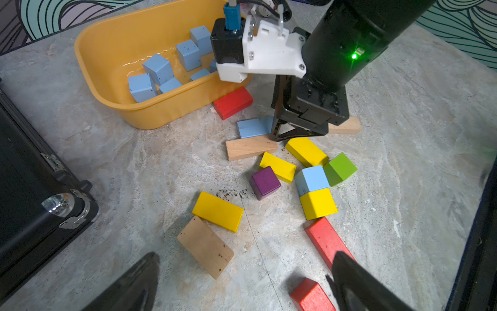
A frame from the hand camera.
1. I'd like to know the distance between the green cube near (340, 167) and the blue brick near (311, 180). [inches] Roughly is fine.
approx 2 in
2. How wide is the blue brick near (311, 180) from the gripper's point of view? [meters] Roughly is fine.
I'd put it at 0.04 m.
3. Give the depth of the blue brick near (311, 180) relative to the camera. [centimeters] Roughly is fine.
Estimated at 23 cm.
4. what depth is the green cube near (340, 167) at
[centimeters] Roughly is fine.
It's about 24 cm away.
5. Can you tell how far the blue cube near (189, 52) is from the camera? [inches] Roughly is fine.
About 11 in.
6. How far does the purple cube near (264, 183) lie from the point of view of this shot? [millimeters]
222 mm from the camera.
